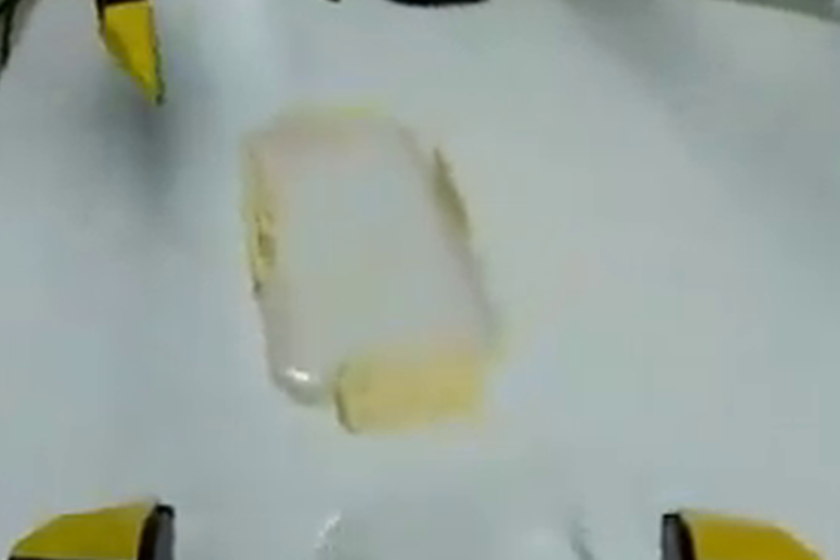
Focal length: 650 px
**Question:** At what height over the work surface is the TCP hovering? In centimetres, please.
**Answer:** The tips are 11.3 cm up.

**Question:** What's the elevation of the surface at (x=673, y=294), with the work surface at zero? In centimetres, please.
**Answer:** It's 0.0 cm up.

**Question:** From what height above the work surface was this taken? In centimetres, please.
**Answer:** It's 24.1 cm up.

